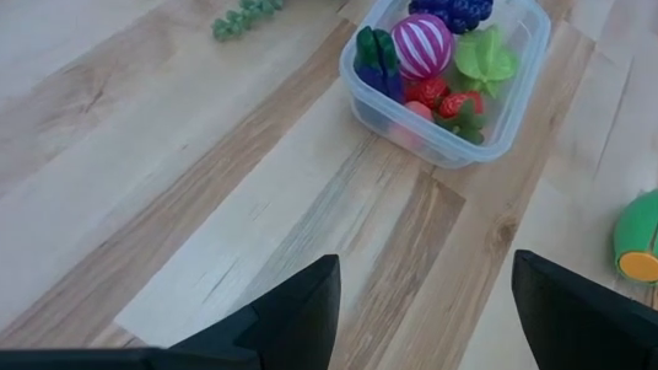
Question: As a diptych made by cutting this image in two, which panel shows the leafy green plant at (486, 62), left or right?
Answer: right

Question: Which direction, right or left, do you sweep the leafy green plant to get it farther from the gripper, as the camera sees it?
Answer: right

